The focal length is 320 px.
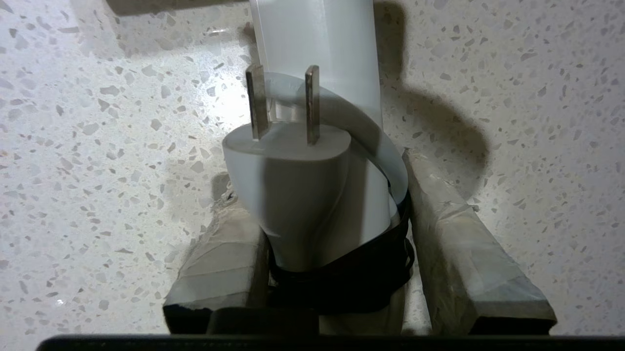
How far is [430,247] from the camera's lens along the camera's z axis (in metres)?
0.084

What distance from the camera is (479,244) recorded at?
0.078m

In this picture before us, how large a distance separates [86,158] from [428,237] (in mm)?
130

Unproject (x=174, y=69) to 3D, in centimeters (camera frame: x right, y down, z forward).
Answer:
(-5.3, -4.1, 12.1)

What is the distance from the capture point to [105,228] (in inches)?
5.32

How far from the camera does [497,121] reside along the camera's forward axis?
5.65 inches

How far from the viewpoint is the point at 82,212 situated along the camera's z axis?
13.2cm

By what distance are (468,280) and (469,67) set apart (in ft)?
0.336

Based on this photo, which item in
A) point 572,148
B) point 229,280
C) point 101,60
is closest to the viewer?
point 229,280

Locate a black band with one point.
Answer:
(342, 278)

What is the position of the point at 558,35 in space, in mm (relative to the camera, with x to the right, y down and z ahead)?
(104, -60, 134)

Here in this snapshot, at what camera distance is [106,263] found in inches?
5.49

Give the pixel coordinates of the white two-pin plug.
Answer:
(288,180)

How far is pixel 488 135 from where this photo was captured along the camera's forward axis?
0.145 metres

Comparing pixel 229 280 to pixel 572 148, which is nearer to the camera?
pixel 229 280

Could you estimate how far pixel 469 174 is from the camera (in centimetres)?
14.9

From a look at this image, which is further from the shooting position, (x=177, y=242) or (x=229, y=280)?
(x=177, y=242)

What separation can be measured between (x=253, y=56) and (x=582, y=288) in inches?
8.30

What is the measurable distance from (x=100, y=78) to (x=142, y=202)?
0.051 meters
